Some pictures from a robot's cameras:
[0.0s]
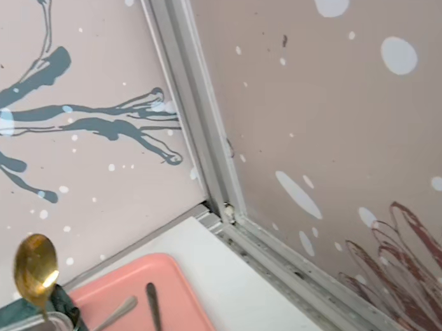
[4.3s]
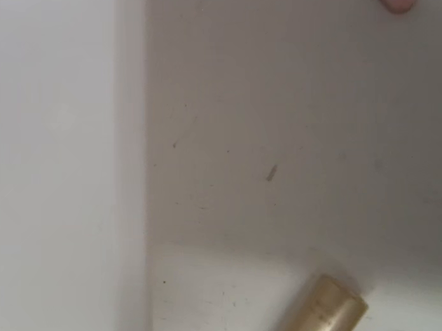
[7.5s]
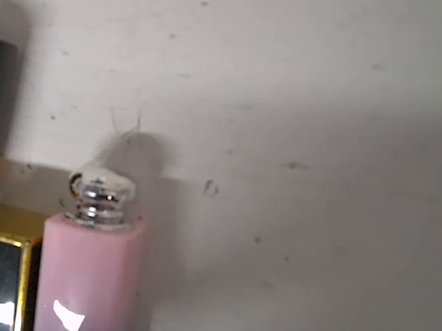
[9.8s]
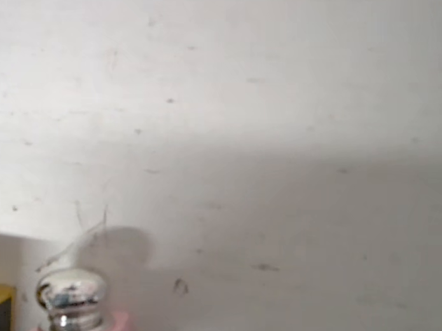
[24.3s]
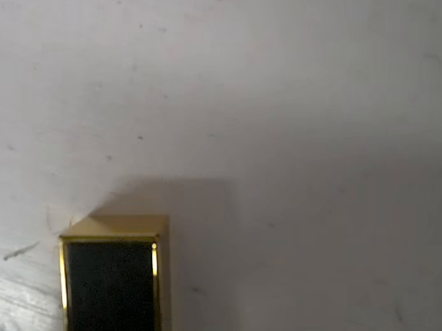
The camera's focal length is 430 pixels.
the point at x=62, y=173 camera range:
108 mm
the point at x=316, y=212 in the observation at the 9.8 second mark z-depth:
97 mm
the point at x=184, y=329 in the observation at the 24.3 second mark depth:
113 mm
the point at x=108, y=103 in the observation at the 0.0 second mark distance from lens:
534 mm
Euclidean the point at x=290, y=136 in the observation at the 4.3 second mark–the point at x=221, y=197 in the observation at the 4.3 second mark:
41 mm
